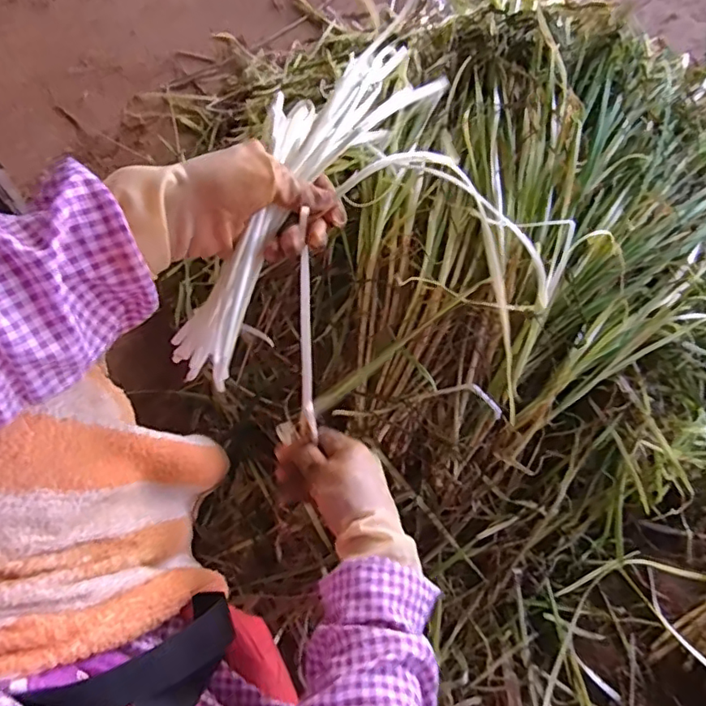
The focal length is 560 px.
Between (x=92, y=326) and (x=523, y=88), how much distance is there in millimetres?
533

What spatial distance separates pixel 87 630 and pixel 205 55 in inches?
37.25

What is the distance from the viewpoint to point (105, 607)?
37.8cm

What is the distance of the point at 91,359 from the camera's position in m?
0.358

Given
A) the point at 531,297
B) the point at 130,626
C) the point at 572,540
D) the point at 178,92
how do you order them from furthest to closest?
the point at 178,92 > the point at 572,540 > the point at 531,297 > the point at 130,626

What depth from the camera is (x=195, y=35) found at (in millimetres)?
1003

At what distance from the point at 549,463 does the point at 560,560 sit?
12.6cm

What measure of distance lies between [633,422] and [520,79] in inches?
16.31

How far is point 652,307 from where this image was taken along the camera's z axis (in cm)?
64.1

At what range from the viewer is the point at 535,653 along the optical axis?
0.666 metres

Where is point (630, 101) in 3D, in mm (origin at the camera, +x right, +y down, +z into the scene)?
(324, -294, 658)

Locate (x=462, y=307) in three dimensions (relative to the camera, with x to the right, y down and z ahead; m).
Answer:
(0.116, -0.048, 0.597)

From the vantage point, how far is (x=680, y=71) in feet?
2.328

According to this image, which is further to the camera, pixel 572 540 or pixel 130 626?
pixel 572 540

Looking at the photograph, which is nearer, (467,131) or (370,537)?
(370,537)

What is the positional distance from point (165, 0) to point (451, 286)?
0.848 meters

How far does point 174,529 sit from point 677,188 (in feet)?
2.218

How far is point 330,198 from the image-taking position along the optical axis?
40.5 cm

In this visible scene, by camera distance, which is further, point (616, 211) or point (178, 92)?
point (178, 92)

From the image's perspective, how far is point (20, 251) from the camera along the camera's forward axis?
0.304 meters

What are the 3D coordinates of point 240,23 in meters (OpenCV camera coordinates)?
(-0.204, -0.597, 1.024)

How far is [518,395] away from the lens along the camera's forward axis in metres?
0.634

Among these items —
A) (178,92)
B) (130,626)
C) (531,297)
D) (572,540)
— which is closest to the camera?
(130,626)
